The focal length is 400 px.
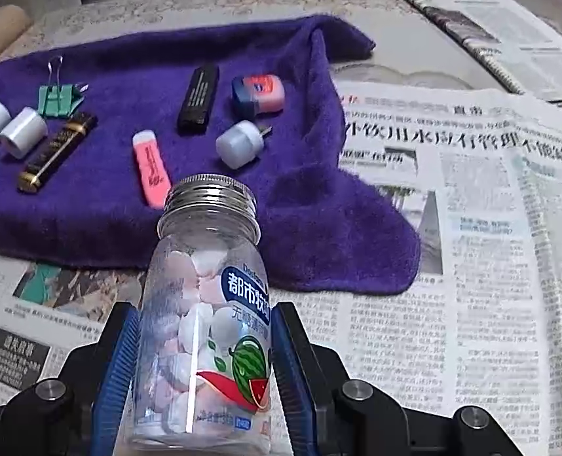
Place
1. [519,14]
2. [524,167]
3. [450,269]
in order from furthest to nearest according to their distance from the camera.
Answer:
[519,14], [524,167], [450,269]

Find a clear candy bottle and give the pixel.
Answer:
(206,321)

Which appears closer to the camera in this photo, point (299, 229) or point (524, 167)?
point (299, 229)

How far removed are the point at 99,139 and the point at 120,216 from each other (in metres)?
0.12

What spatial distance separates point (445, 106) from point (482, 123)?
1.27 inches

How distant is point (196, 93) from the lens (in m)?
0.28

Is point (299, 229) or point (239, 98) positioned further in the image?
point (239, 98)

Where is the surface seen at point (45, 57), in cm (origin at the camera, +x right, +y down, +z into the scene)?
(-22.3, -16.9, 31.8)

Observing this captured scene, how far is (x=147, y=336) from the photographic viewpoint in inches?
3.73

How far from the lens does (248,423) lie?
8.5 cm

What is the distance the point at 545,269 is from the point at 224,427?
197 mm

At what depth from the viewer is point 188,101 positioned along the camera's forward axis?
27.5 centimetres

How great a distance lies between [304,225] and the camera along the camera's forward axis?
0.18 m

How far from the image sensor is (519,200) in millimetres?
224

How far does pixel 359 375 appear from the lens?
0.17 metres

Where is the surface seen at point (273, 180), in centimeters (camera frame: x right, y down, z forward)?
(-0.4, -2.7, 23.1)

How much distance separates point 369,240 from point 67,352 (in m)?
0.16

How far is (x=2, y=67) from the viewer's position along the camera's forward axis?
315 millimetres
